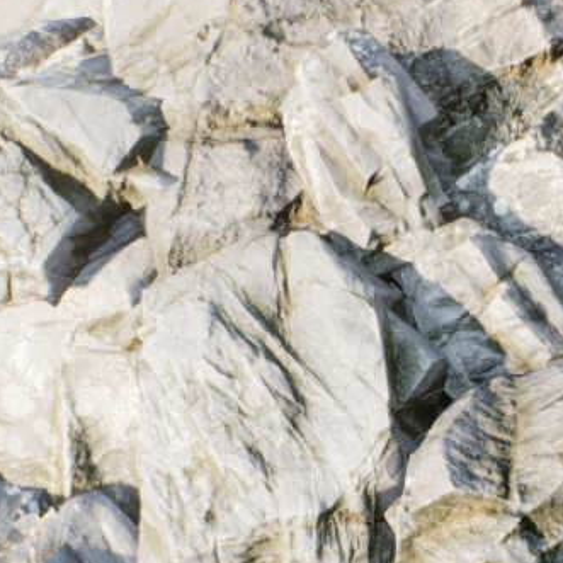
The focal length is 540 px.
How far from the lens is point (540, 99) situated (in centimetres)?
1049

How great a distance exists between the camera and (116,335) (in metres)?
11.3

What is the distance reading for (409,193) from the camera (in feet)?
32.0

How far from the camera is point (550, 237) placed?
960 cm

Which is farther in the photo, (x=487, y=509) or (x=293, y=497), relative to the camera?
(x=293, y=497)

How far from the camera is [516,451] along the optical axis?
20.5ft

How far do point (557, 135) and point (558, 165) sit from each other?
2.04 feet

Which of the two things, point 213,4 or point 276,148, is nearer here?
point 276,148

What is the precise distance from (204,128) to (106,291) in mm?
4010

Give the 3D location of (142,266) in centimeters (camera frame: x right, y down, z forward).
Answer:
(-278, -21, 1183)

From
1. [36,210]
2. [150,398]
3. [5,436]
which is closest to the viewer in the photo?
[150,398]

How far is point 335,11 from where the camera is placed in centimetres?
1284

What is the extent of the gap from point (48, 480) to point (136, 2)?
38.1 feet

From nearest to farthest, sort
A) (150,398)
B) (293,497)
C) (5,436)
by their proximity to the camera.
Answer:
(293,497), (150,398), (5,436)

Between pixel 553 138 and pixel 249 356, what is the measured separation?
672 cm

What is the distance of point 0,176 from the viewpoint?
12.6m

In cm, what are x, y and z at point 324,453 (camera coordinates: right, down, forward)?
(62, 248, 753)

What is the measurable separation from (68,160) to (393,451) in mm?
9320

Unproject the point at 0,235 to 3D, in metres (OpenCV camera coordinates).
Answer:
(-5.54, -0.77, 12.08)

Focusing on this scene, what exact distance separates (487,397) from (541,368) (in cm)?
99

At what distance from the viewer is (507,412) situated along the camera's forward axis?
22.8 ft

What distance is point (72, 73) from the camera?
14.6 m

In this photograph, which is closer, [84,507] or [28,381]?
[84,507]
